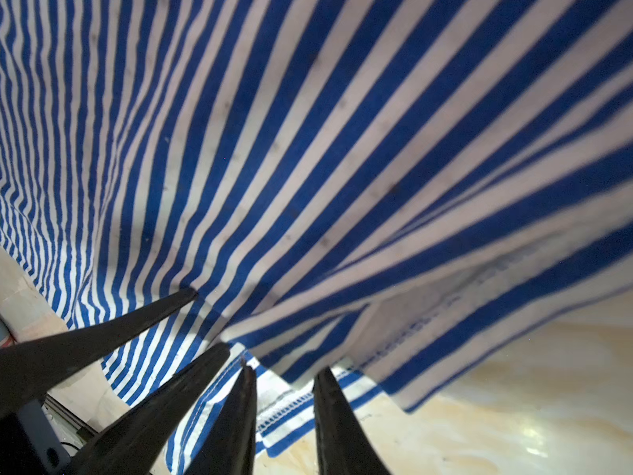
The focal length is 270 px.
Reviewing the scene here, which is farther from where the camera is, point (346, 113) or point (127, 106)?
point (127, 106)

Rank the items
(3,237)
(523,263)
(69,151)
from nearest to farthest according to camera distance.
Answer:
(523,263) → (69,151) → (3,237)

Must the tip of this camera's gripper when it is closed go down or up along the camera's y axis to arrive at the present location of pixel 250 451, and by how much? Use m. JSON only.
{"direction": "down", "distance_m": 0.018}

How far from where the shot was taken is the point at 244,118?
79mm

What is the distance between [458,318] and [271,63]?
82mm

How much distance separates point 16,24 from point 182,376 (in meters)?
0.164

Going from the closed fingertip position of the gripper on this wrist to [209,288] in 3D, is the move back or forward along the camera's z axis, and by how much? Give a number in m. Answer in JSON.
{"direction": "forward", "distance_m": 0.020}

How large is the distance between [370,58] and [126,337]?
0.389 ft

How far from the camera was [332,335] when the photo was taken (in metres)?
0.097

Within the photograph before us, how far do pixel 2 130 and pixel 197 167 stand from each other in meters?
0.164

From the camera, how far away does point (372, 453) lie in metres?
0.063

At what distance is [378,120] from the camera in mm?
67

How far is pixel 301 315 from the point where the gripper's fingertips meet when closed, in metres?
0.022

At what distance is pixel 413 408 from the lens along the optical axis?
0.095 metres

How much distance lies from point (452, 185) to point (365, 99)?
1.12 inches

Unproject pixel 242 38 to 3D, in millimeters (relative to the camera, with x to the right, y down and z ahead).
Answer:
(-20, -51, 69)

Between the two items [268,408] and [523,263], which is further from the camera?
[268,408]

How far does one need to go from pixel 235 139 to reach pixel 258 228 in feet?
0.096

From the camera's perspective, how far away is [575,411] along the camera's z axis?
0.077m

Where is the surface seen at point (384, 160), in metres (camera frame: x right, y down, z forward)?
(0.017, -0.019, 0.071)

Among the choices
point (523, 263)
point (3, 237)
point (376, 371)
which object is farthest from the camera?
point (3, 237)

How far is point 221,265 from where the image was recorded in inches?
4.23

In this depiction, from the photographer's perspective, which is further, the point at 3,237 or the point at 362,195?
the point at 3,237

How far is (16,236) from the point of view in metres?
0.195

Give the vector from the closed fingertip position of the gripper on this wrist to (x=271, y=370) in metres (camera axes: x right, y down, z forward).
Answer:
(-0.009, 0.005, 0.019)

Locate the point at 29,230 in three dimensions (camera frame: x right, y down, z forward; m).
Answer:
(-0.219, -0.004, 0.178)

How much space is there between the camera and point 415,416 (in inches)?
3.89
